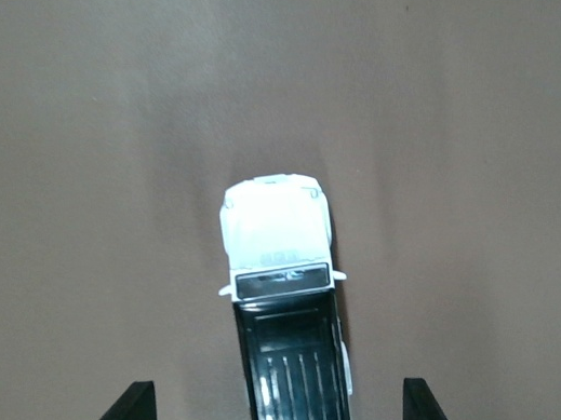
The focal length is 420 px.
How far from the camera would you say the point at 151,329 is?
224 mm

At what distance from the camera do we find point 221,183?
222mm

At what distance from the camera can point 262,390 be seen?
0.179m

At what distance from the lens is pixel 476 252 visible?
221mm

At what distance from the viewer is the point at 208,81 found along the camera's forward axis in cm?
21.9

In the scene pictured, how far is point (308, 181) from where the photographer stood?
0.204 meters

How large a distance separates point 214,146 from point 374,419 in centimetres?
17.3

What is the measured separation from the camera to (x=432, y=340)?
0.223 meters

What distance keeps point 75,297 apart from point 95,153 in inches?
2.98

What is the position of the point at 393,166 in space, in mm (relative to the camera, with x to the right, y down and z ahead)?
(60, -23, 220)

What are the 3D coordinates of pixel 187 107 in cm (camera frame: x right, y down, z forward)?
(-4.7, -5.2, 22.0)

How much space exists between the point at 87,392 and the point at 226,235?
4.70 inches

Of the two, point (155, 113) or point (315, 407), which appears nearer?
point (315, 407)

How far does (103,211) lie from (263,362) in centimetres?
11.5

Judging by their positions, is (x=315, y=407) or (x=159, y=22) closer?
(x=315, y=407)

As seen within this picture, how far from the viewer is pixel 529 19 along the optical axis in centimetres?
21.6

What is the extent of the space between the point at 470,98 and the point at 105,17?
192 millimetres

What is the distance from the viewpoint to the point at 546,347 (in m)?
0.223

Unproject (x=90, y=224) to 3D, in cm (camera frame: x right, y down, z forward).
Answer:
(-9.8, 0.7, 22.2)

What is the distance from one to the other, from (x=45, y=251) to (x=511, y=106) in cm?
25.7

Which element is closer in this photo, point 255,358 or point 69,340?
point 255,358
